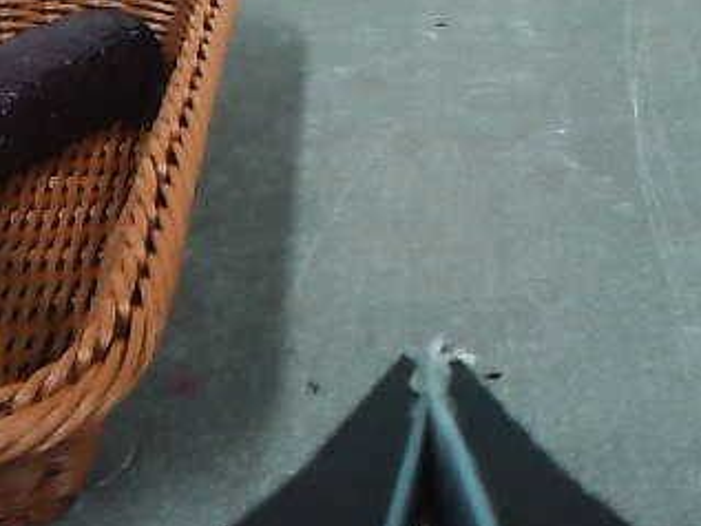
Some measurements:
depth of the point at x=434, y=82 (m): 0.43
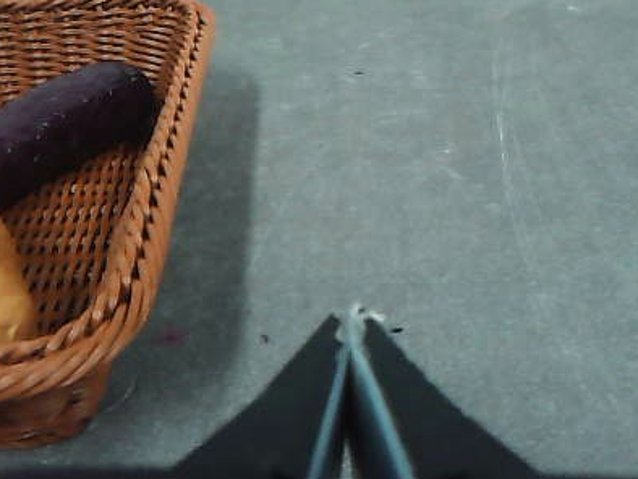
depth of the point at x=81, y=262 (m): 0.31
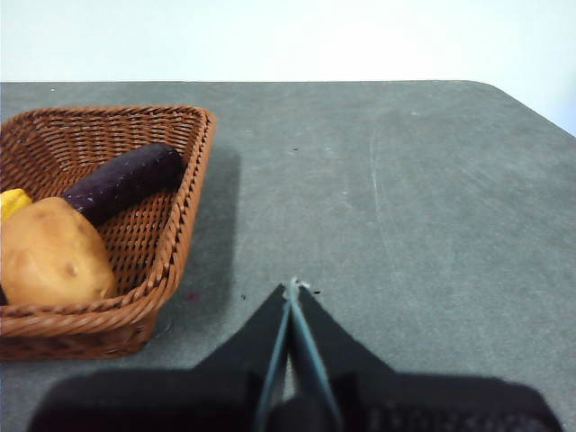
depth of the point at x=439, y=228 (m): 0.36
